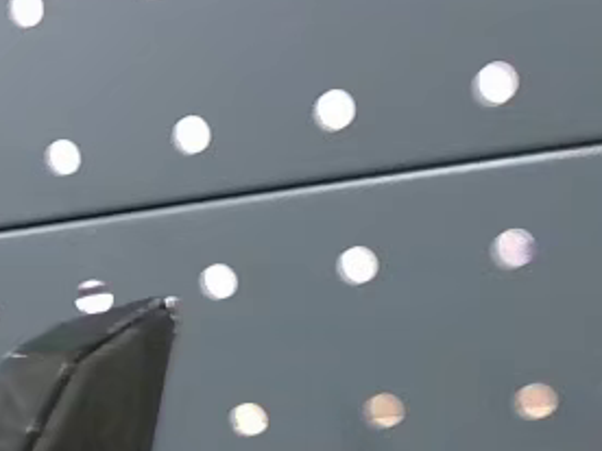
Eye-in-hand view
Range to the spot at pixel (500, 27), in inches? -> Approximately 5.8 in.
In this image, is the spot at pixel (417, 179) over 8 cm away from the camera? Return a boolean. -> true
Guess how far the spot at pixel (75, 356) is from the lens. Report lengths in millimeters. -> Roughly 81 mm from the viewpoint.
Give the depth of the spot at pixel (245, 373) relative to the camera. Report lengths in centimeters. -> Somewhere near 17.0 cm.
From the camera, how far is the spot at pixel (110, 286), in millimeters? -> Roughly 179 mm from the viewpoint.
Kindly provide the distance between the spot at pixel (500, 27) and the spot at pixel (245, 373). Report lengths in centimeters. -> 8.1 cm or so.
